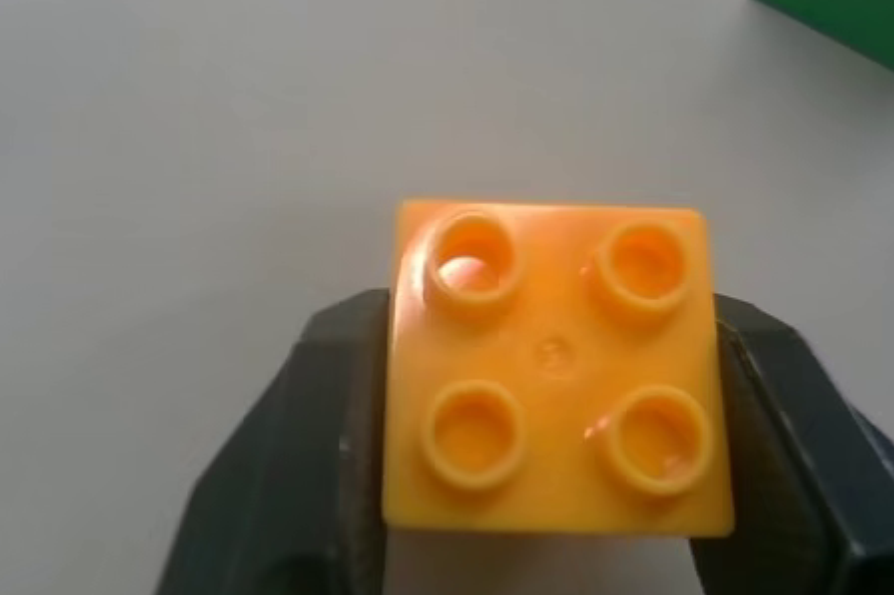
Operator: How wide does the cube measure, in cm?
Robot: 3.3
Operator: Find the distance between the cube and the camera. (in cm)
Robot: 7.9
